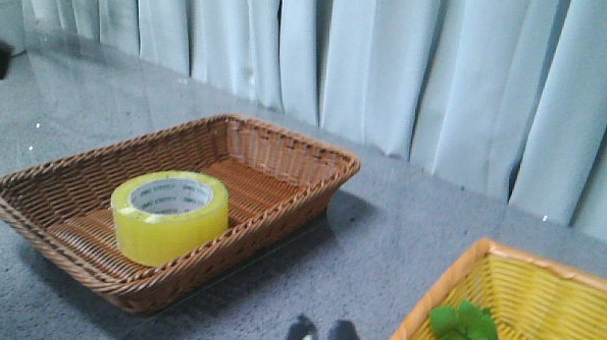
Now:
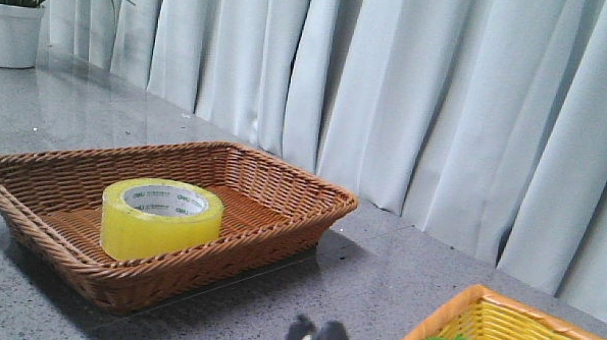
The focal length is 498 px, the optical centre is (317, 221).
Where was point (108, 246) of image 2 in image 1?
[125, 249]
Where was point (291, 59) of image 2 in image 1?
[277, 9]
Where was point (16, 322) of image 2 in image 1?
[54, 338]
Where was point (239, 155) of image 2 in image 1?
[238, 126]
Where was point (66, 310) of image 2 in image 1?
[97, 319]
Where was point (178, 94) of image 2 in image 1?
[171, 57]
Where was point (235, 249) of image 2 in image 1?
[243, 239]
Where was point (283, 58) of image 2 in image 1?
[269, 9]
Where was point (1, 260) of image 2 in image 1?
[30, 276]
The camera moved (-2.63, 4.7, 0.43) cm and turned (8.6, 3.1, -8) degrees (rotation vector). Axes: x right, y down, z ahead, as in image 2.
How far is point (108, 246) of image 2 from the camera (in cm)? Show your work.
Same point in image 1: (125, 249)
Lens distortion: small
With the camera's turn undone = (125, 249) rotated by (-8.6, -3.1, 8) degrees = (83, 296)
Shift in y = 296 - 246 = 50 px
Pixels from centre = 296 - 221 = 75 px
Depth = (focal length * move down - pixels from centre * move ahead) / shift = (498 * 4.7 - 75 * 0.43) / 50 = (2340.6 - 32.25) / 50 = 2308.35 / 50 = 46.2 cm
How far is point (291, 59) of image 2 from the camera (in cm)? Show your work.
Same point in image 1: (277, 9)
Lens distortion: small
With the camera's turn undone = (277, 9) rotated by (-8.6, -3.1, 8) degrees = (276, 87)
Shift in y = 87 - 59 = 28 px
Pixels from centre = 87 - 221 = -134 px
Depth = (focal length * move down - pixels from centre * move ahead) / shift = (498 * 4.7 - (-134) * 0.43) / 28 = (2340.6 - (-57.62)) / 28 = 2398.22 / 28 = 85.7 cm
